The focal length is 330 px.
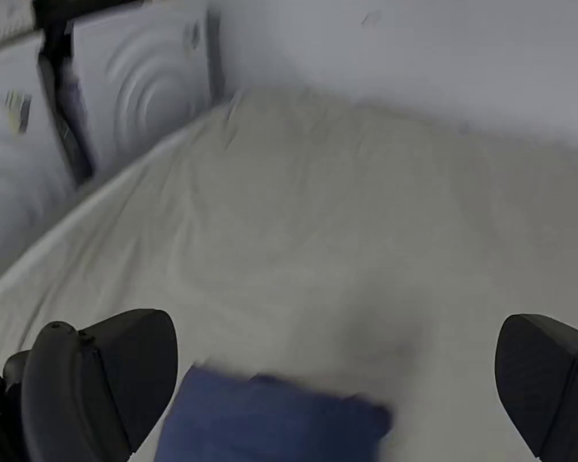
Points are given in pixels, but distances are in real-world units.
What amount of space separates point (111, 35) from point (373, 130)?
0.795 m

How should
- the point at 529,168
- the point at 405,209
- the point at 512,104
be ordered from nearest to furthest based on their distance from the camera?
the point at 405,209 → the point at 529,168 → the point at 512,104

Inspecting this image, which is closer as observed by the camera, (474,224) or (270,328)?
(270,328)

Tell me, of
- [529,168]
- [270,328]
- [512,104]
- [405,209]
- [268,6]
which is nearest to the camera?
[270,328]

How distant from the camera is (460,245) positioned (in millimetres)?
515

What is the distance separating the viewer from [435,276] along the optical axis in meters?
0.477

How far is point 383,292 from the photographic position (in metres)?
0.470

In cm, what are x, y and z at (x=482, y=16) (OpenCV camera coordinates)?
(57.0, -62.0, 70.4)

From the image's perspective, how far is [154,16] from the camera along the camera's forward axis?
0.824m

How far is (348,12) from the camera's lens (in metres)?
0.897

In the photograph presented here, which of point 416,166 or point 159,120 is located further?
point 159,120

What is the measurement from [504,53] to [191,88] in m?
1.094

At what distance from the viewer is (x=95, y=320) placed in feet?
1.461

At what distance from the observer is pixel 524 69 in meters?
0.739

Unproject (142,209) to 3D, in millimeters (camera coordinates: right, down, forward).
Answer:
(-299, -32, 633)

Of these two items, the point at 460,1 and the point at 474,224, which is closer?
the point at 474,224

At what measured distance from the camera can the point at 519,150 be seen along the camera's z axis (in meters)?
0.739

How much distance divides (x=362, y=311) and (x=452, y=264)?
0.173 meters

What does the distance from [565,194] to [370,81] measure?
28.95 inches

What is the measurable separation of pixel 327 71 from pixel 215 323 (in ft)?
3.163

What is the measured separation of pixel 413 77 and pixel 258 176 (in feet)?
2.141

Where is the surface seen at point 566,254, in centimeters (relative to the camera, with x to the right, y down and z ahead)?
(50.0, 7.3, 46.0)

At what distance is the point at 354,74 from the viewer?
103.1cm
